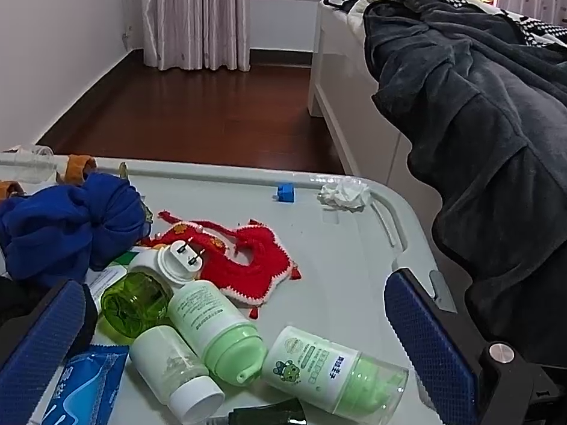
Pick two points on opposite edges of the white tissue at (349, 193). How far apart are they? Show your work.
Actual size ≈ 5.8 cm
Endpoints: (321, 189), (370, 196)
Size in pixels = √((370 − 321)² + (196 − 189)²) = 49 px
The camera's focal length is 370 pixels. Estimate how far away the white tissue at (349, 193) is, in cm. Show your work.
Distance from the camera = focal length × actual size ÷ size in pixels = 370 × 5.8 ÷ 49 = 43.8 cm
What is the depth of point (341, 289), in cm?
32.1
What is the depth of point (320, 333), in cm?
28.2
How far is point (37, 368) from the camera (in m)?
0.073
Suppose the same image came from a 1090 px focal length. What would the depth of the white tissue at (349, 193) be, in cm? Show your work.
Distance from the camera = focal length × actual size ÷ size in pixels = 1090 × 5.8 ÷ 49 = 129.0 cm
